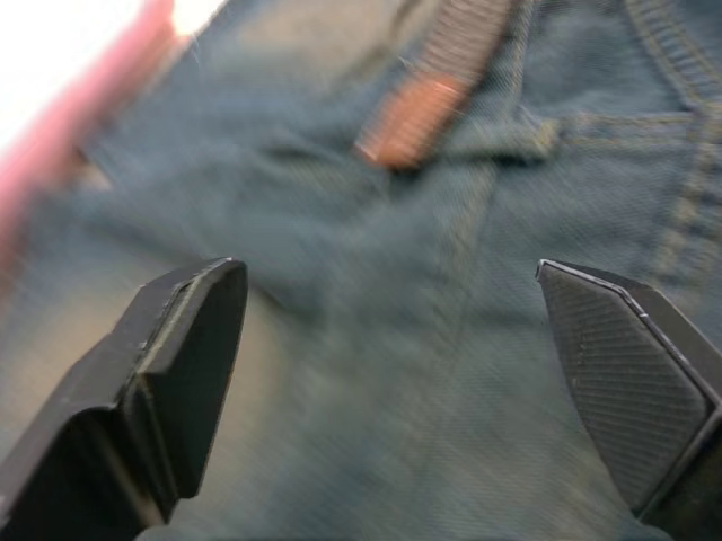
Prompt: Give the depth of the spot at 173,303 relative to the camera.
A: 13.2 in
B: 2.7 in
C: 6.0 in
Response: B

Prompt: Give the depth of the spot at 674,274 relative to the camera.
A: 4.6 in
B: 6.9 in
Response: A

Prompt: Give the depth of the spot at 562,25 relative to the camera.
A: 9.7 in
B: 6.3 in
C: 14.9 in
Response: B

Prompt: Give the depth of the spot at 622,417 relative to the camera.
A: 11.2 in
B: 2.8 in
C: 5.6 in
D: 1.4 in
Response: B

